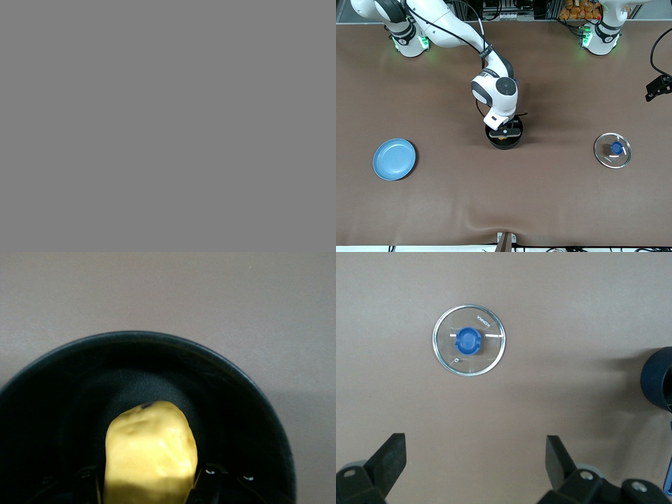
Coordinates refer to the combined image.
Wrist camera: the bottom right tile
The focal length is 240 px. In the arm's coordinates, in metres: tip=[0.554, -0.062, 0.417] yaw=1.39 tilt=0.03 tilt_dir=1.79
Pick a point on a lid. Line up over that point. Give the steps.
Lid: at (469, 340)
Going straight down, the gripper lands at: (483, 371)
Offset right in the picture: about -0.027 m
Offset up in the picture: about 0.075 m
Picture right, in the arm's axes = (cos(yaw), sin(yaw)) = (cos(1.39), sin(1.39)) = (0.180, 0.984)
Picture up, in the arm's axes = (-sin(yaw), cos(yaw)) = (-0.984, 0.180)
Move = offset right * picture right + offset up * picture up = -0.027 * (0.180, 0.984) + 0.075 * (-0.984, 0.180) = (-0.079, -0.013) m
Goal = tip + move = (0.554, -0.062) + (-0.079, -0.013) = (0.475, -0.075) m
Distance to move = sqrt((-0.079)^2 + (-0.013)^2) = 0.080 m
Lined up before the move (within 0.02 m)? 0.080 >= 0.02, so no
